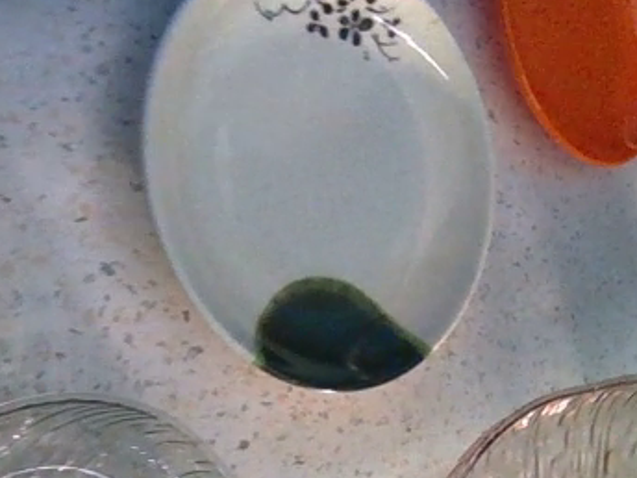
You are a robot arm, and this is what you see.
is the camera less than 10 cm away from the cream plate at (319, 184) nope
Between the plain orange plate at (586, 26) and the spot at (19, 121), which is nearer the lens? the spot at (19, 121)
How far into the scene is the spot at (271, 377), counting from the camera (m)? approximately 0.244 m
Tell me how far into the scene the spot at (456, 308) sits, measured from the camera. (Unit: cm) approximately 27.9 cm
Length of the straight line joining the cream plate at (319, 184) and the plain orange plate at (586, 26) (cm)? approximately 19.3 cm
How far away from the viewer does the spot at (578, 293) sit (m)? approximately 0.361 m
